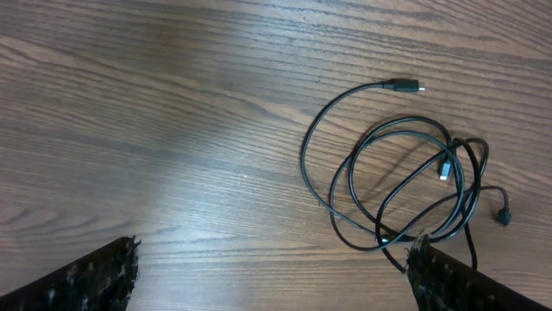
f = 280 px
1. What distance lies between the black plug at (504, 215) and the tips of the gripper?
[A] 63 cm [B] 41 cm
B
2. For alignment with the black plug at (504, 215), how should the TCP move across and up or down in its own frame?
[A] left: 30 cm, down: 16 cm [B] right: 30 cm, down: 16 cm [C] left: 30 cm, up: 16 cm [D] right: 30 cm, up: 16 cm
B
